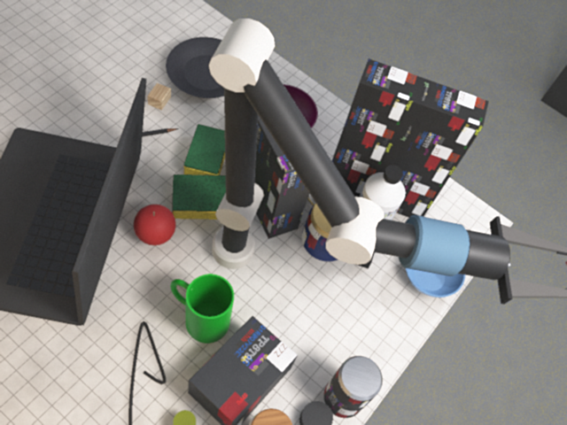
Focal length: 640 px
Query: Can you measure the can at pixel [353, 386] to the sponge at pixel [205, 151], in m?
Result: That's roughly 0.510 m.
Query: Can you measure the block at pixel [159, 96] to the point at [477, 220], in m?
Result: That's roughly 0.663 m.
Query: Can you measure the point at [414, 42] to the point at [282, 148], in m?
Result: That's roughly 2.202 m.
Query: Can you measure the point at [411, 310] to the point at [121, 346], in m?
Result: That's roughly 0.495 m.
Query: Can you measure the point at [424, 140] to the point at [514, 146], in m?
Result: That's roughly 1.669 m.
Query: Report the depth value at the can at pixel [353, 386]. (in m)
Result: The can at pixel [353, 386] sits about 0.923 m away.
